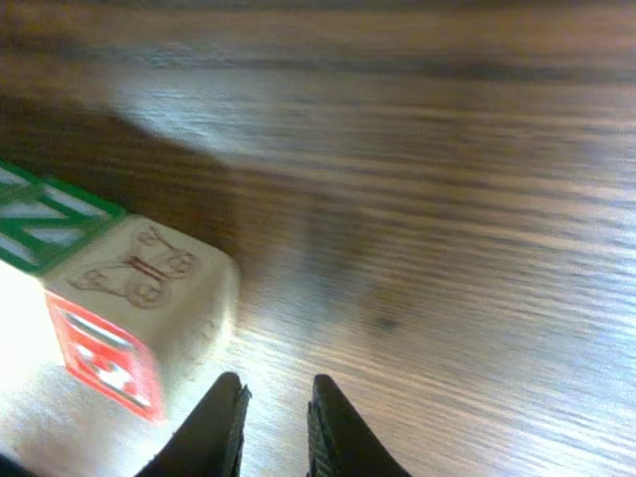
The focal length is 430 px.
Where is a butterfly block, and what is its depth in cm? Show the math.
Location: (142, 290)
Edges: (63, 264), (214, 353)
Size in pixels = √((214 − 63)² + (353 − 264)²) = 175 px
Real size ≈ 4.0 cm
Distance = focal length × real size ÷ size in pixels = 430 × 4.0 ÷ 175 = 9.8 cm
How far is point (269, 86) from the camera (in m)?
0.075
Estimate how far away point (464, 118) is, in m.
0.064
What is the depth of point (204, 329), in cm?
9.8
